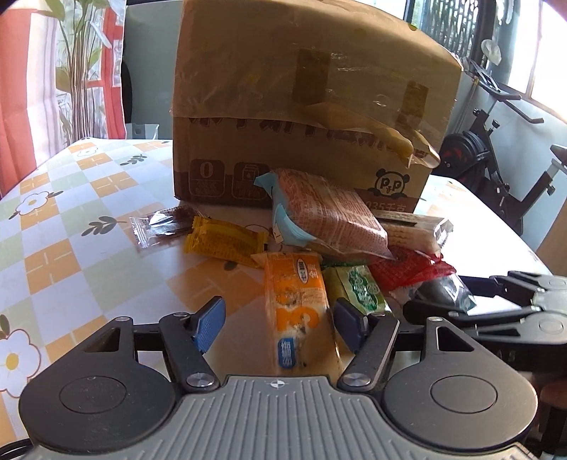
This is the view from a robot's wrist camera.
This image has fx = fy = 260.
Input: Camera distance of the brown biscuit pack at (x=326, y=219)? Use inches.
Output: 7
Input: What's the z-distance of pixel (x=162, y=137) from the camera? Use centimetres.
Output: 131
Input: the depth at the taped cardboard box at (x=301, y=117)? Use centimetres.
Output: 22
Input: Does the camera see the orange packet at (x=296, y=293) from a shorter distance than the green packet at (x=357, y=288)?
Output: Yes
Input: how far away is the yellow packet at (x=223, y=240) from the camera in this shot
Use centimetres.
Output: 22
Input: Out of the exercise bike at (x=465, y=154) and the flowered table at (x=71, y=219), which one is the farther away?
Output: exercise bike
